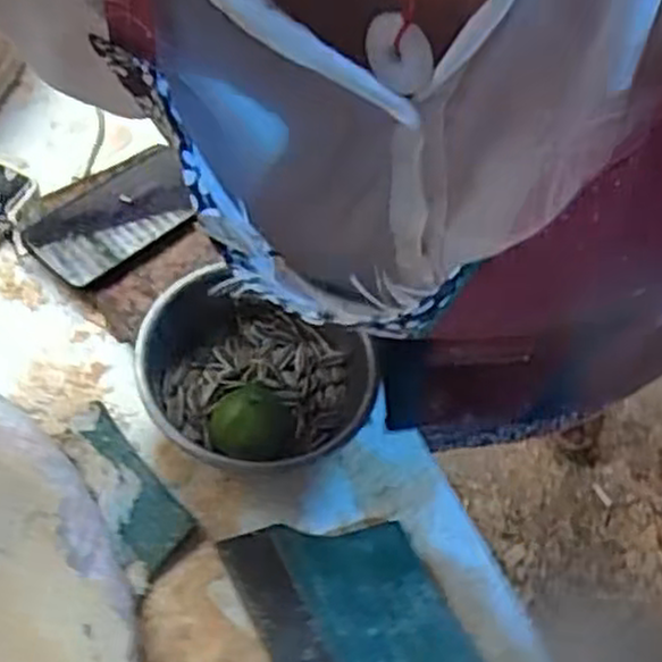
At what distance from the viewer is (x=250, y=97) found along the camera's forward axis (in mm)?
307

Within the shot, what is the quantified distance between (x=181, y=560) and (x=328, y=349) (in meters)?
0.194

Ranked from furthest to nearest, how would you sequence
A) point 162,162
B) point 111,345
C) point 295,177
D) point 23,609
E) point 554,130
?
1. point 162,162
2. point 111,345
3. point 23,609
4. point 295,177
5. point 554,130

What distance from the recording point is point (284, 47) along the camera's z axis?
276mm

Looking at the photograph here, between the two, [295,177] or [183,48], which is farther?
[295,177]

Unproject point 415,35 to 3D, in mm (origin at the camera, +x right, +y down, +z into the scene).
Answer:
(24, -86, 265)

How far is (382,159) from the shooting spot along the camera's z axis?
32.3 cm

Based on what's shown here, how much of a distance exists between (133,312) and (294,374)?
0.132 metres

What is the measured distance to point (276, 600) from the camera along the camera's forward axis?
55.3 centimetres

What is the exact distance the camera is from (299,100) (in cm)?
31.1

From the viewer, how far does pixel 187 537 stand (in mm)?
569

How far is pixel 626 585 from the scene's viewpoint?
4.390 ft

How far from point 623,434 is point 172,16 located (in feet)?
4.406

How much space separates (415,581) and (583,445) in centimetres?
96.7

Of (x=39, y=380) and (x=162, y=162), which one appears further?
(x=162, y=162)

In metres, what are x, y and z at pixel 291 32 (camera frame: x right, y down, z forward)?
(-0.013, -0.090, 0.273)

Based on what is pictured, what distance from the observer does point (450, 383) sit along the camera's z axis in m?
0.652

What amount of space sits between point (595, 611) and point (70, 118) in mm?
1076

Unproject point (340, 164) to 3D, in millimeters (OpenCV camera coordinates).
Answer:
(3, -61, 324)

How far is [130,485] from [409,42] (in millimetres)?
402

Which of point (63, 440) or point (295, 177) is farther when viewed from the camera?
point (63, 440)

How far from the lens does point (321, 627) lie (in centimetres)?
54.6

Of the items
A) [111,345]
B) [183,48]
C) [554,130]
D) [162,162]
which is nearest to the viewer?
[554,130]
